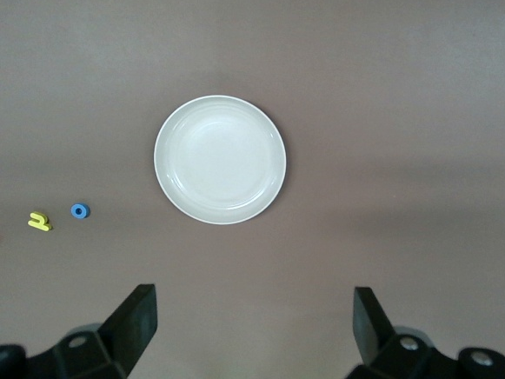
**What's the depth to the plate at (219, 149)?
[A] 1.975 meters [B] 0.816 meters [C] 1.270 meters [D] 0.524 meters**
[D] 0.524 meters

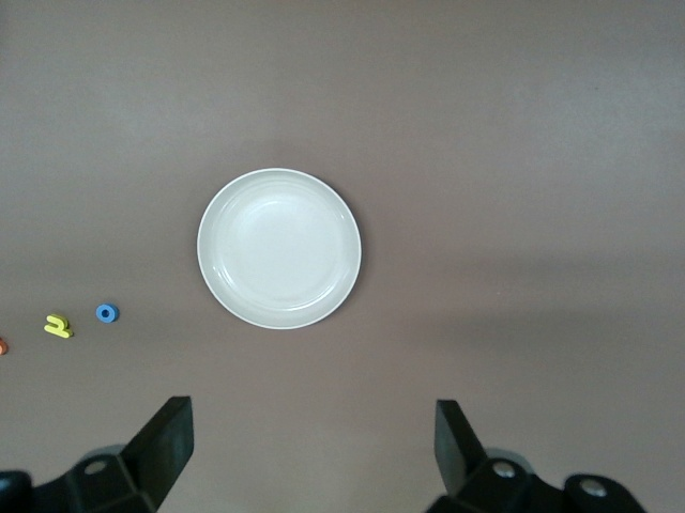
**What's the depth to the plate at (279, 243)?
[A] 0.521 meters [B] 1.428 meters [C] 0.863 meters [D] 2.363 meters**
[A] 0.521 meters

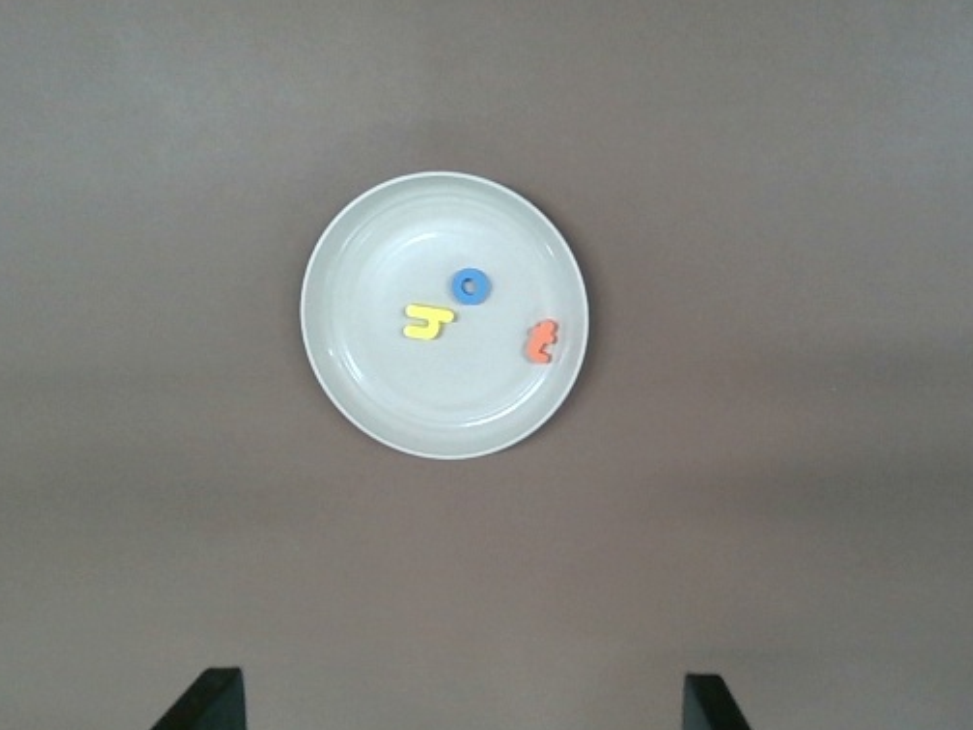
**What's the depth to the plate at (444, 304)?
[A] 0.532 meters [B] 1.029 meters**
[A] 0.532 meters

